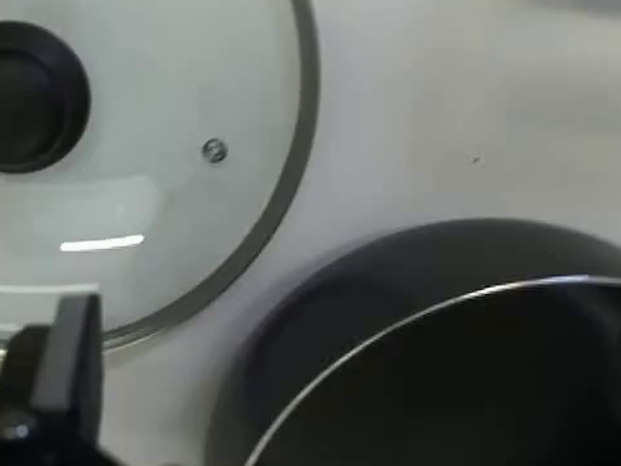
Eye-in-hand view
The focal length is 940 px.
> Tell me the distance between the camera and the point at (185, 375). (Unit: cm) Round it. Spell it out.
forty-three centimetres
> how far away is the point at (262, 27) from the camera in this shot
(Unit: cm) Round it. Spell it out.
forty centimetres
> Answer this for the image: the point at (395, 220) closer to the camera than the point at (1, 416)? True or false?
false
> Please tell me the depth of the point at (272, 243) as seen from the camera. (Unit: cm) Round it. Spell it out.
forty-two centimetres
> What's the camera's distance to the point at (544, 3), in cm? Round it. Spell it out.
forty-one centimetres
